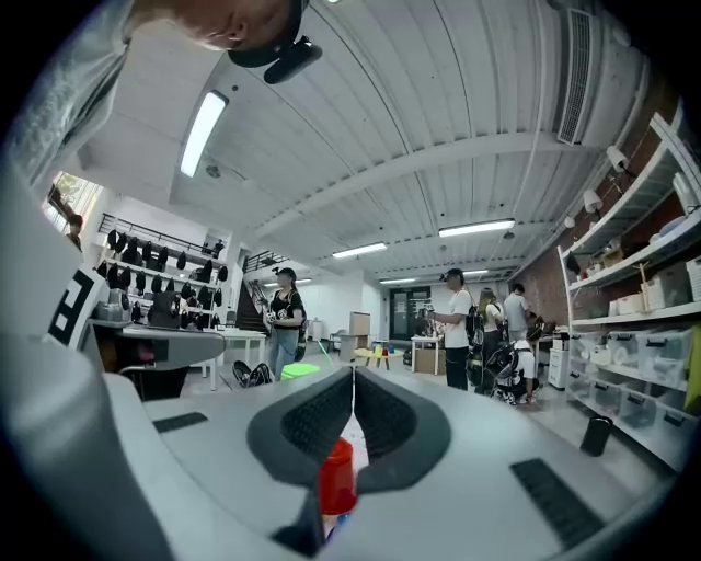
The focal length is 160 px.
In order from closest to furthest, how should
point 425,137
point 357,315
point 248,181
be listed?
point 425,137 < point 248,181 < point 357,315

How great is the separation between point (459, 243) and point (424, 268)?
5.330 ft

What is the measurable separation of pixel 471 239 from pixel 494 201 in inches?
48.84

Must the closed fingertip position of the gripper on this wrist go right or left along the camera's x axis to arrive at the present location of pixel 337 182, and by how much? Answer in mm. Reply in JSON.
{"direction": "left", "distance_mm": 228}

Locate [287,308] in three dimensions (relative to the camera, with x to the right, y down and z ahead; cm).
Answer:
(-74.6, 25.2, 175.2)

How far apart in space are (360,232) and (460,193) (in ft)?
6.597

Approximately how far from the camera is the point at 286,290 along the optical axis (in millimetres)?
1825

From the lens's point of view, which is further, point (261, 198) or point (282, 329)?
point (261, 198)

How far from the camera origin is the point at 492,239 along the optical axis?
10.003 feet

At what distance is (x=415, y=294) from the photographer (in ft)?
16.244

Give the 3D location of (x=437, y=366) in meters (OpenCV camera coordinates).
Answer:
(1.714, 1.671, 3.022)

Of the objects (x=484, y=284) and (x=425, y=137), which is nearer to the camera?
(x=425, y=137)

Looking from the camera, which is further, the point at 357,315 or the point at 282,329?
the point at 357,315

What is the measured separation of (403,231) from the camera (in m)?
3.258

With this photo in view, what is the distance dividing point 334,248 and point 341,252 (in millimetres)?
841

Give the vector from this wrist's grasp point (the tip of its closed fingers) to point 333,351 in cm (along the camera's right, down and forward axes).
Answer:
(-67.5, 205.2, 498.9)

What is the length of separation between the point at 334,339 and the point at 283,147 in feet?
15.830

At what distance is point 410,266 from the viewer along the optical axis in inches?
203.78

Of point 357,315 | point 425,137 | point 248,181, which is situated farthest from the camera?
point 357,315

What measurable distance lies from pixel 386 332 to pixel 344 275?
2217 mm

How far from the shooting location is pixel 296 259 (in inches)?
165.92

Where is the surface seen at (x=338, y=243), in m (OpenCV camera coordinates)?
(-0.374, -1.000, 3.853)

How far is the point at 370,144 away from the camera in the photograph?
1.487 meters

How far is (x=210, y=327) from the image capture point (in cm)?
208.6

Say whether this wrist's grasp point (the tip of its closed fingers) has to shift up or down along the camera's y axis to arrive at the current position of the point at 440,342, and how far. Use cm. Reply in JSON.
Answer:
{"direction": "down", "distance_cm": 116.0}

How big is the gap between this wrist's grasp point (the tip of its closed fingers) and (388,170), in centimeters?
213.6

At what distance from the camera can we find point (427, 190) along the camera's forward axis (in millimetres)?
2077
